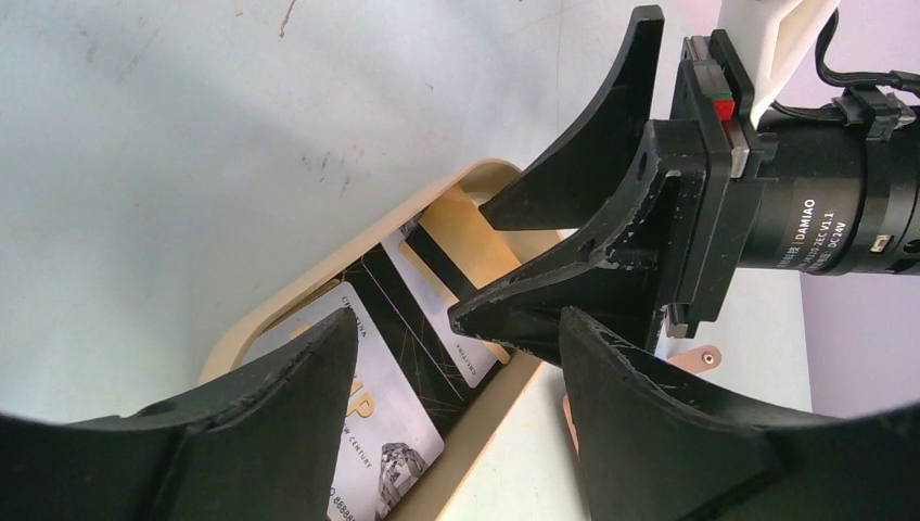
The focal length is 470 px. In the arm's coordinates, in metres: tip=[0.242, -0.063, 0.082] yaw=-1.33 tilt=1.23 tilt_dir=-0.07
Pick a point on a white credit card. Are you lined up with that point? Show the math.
White credit card: at (391, 447)
Where the gripper would land if lowered straight down: (371, 329)
Error right in the image ~ 0.012 m
Error up in the image ~ -0.046 m
Image right, in the arm's axes = (cos(yaw), sin(yaw)) = (cos(-1.33), sin(-1.33)) = (0.238, -0.971)
Image up, in the arm's axes = (-sin(yaw), cos(yaw)) = (0.971, 0.238)
Move = error right * image right + error up * image up = 0.012 * (0.238, -0.971) + (-0.046) * (0.971, 0.238) = (-0.042, -0.023) m
Target = tip + move = (0.242, -0.063) + (-0.042, -0.023) = (0.200, -0.086) m
Distance to move = sqrt((-0.042)**2 + (-0.023)**2) = 0.048 m
Lined up (within 0.02 m)? 0.048 >= 0.02, so no
